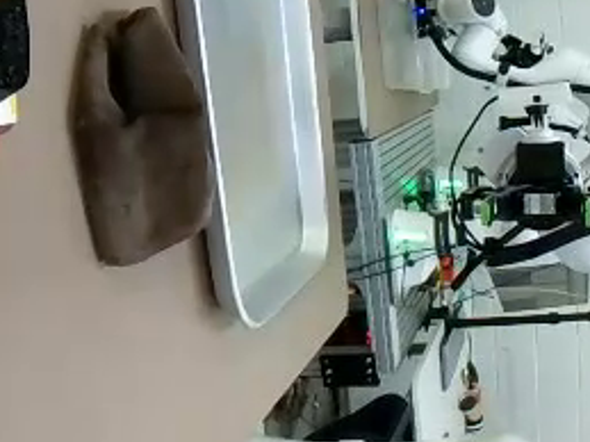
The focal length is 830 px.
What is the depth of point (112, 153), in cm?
52.4
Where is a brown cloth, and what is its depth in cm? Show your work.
Position in the image: (142, 142)
Endpoints: (120, 17), (159, 251)
Size in pixels = sqrt((159 - 120)**2 + (251 - 17)**2) = 237 px
Actual size ~ 15.9 cm
Depth = focal length * actual size / size in pixels = 830 * 15.9 / 237 = 55.7 cm
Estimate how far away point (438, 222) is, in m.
2.038
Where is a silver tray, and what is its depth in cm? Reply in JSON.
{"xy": [242, 5], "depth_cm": 78.5}
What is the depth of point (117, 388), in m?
0.541
